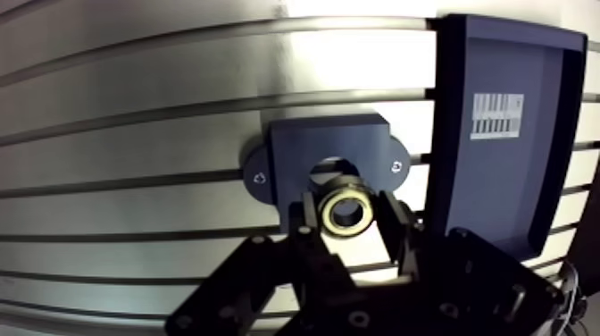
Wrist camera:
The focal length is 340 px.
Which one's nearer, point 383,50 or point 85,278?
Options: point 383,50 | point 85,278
point 383,50
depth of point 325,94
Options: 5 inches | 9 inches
9 inches
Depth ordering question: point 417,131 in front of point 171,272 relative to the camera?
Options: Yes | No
Yes
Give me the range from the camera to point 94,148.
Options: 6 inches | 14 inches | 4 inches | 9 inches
9 inches
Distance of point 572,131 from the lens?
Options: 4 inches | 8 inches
8 inches
